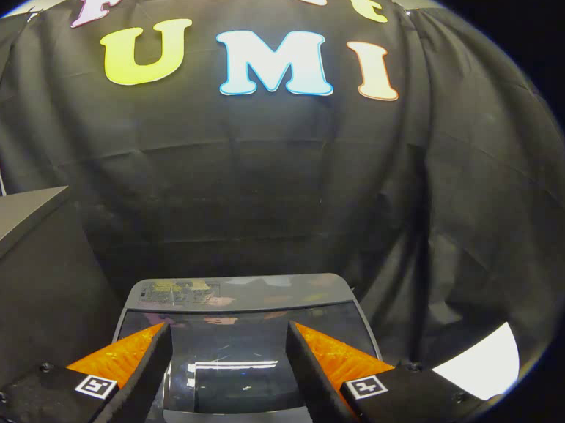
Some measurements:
depth of the spot at pixel column 291, row 253 (centimetres) = 94
the spot at pixel column 411, row 234–the spot at pixel column 237, row 181 distance (centimetres) = 77
the spot at pixel column 355, row 77 camera distance (centimetres) = 68
farther one between the spot at pixel column 369, row 120 and the spot at pixel column 239, row 305 = spot at pixel column 369, row 120
